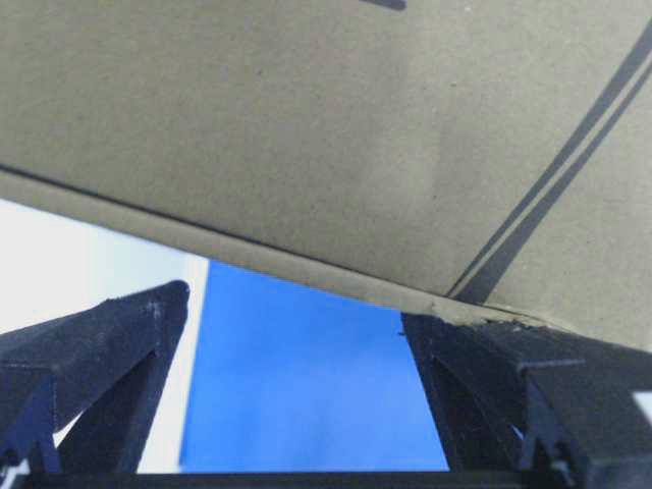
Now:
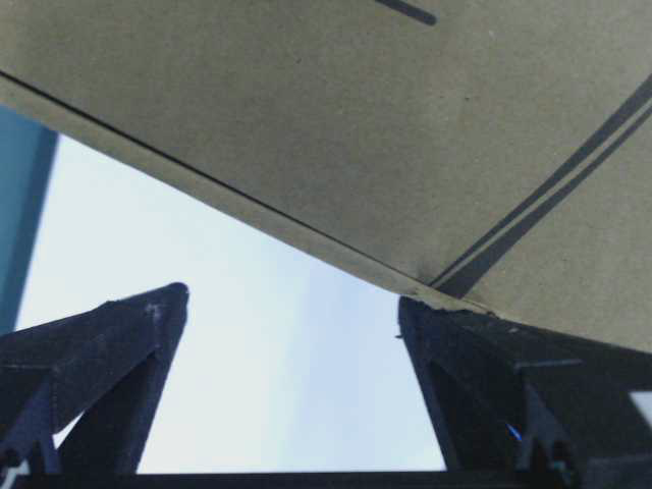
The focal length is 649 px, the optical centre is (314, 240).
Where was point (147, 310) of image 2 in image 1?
on the gripper
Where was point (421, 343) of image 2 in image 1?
on the gripper
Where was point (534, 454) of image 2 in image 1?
on the gripper
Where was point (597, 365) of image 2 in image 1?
on the gripper
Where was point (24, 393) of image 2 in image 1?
on the gripper
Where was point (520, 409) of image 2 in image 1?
on the gripper
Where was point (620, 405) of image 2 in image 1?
on the gripper
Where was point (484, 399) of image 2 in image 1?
on the gripper
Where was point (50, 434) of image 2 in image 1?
on the gripper
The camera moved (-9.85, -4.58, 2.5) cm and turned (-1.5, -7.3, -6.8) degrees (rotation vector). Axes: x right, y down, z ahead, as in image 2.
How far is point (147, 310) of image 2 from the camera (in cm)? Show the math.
In image 1: it moves with the camera, so can't triangulate
Depth ~ 12.9 cm
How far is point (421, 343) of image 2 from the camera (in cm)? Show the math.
In image 1: it moves with the camera, so can't triangulate
Depth ~ 14.5 cm
